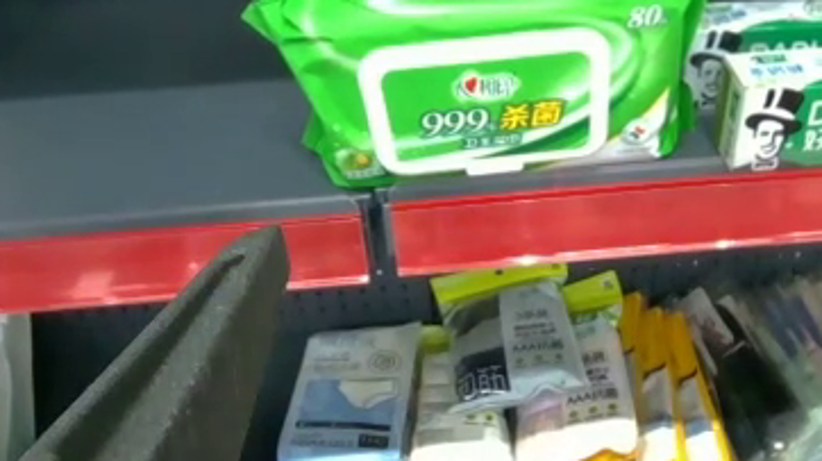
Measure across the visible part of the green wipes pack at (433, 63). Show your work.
Physical span ≈ 17.9 cm
Endpoints: (296, 75), (686, 43)
Span in the image = sqrt((686 - 296)^2 + (75 - 43)^2) = 391 px
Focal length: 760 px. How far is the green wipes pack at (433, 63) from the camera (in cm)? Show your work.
Distance = focal length * physical span / span in the image = 760 * 17.9 / 391 = 34.8 cm
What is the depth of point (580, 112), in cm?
35.9
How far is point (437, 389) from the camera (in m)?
0.75
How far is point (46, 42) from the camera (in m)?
0.53
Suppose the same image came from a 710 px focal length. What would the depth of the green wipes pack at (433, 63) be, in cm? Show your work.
Distance = focal length * physical span / span in the image = 710 * 17.9 / 391 = 32.5 cm
